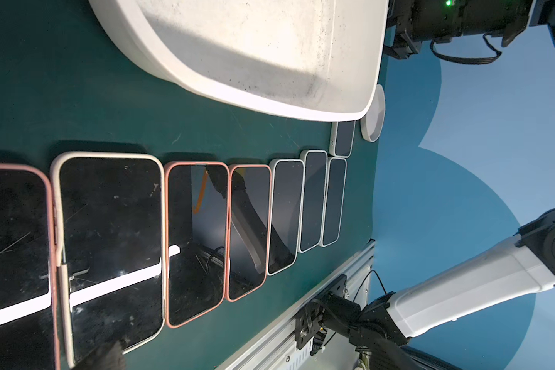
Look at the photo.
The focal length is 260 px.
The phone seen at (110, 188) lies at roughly 7 inches from the camera.
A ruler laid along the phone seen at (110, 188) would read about 6 inches.
